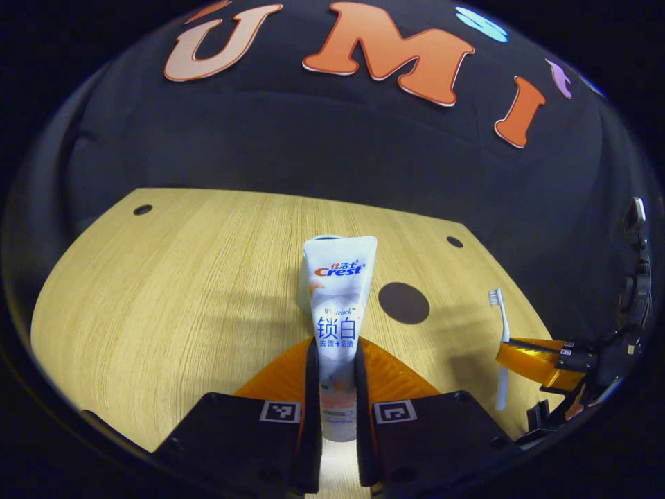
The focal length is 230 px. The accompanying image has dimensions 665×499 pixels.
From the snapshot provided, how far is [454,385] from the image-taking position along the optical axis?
21.0cm

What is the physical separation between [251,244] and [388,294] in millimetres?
266

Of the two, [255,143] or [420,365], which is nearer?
[420,365]

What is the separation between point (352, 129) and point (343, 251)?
46.2 centimetres

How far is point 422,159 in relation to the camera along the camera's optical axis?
51.5cm

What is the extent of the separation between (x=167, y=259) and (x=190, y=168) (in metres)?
0.34

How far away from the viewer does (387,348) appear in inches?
10.07

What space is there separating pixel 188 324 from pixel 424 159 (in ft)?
2.12

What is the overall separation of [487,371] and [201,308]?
0.44 meters

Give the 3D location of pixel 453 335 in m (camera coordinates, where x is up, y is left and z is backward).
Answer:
(-0.152, -0.190, -0.287)

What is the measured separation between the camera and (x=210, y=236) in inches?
15.37

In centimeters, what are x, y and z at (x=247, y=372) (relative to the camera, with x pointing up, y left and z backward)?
(-15.2, 9.3, -19.4)

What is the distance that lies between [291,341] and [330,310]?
156mm

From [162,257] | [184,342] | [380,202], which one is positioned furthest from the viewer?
[380,202]

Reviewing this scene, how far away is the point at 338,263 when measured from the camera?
12.9 centimetres

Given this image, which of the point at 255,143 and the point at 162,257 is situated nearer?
the point at 162,257

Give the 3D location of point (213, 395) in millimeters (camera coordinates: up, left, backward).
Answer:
(-69, 50, -63)

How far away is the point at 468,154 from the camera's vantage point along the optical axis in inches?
19.30

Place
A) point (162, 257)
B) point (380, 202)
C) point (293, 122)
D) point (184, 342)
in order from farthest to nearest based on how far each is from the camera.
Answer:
point (380, 202)
point (293, 122)
point (162, 257)
point (184, 342)

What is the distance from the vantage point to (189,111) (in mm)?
358

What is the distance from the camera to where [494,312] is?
340mm

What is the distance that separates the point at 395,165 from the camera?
53.0 centimetres

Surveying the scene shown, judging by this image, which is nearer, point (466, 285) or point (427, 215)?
point (466, 285)
